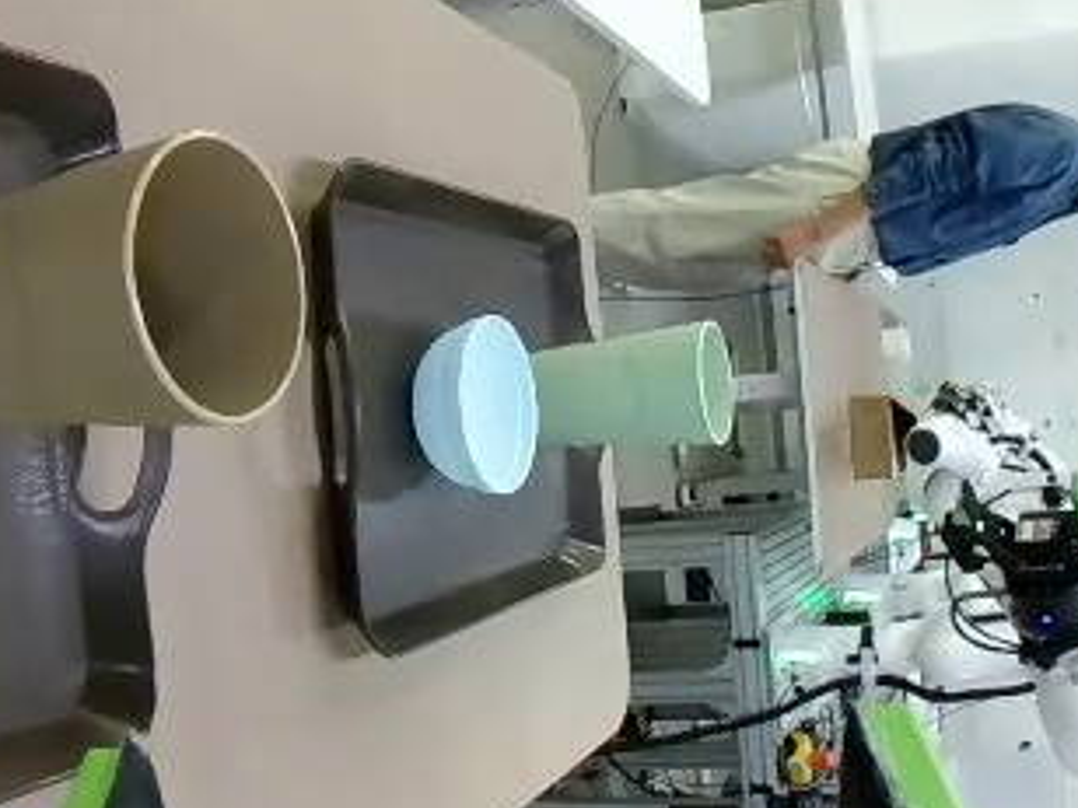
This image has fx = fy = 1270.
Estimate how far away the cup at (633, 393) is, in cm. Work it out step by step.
Physical size ≈ 7.3 cm
Edge pixels: (633, 337), (633, 442)
Apparent size = 442 − 337 = 105 px
Distance = focal length × physical size / apparent size = 1270 × 7.3 / 105 = 88.3 cm
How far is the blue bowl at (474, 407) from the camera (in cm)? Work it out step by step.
Physical size ≈ 10.3 cm
Edge pixels: (476, 320), (476, 487)
Apparent size = 487 − 320 = 167 px
Distance = focal length × physical size / apparent size = 1270 × 10.3 / 167 = 78.3 cm
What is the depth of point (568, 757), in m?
0.99
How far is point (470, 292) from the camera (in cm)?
89.9
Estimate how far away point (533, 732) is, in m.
0.93
